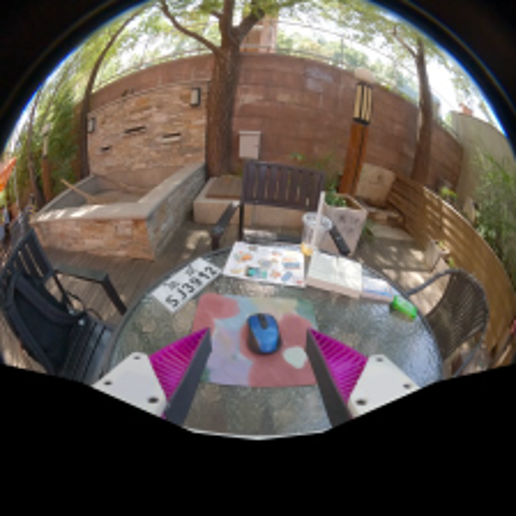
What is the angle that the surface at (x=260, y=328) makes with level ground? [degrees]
about 15 degrees
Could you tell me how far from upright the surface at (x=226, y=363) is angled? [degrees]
about 89 degrees
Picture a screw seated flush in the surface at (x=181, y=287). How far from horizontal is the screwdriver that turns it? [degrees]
about 89 degrees
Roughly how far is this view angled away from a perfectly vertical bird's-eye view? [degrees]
about 52 degrees
